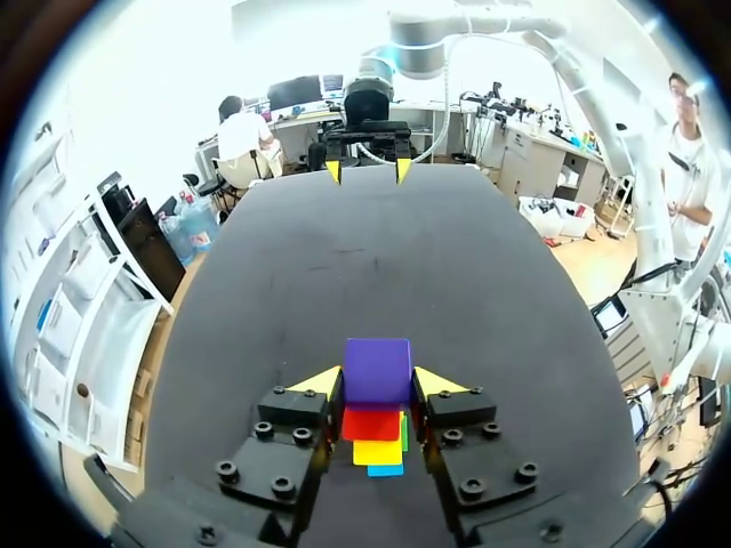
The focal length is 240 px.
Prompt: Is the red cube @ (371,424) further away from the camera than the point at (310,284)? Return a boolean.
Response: false

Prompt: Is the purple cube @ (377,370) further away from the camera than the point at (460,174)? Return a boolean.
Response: false

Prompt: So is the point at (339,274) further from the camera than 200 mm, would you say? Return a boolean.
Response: true

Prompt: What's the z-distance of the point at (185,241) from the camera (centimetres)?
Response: 146.4

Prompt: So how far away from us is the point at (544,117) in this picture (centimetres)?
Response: 183.5

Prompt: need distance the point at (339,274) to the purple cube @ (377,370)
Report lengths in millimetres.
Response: 262

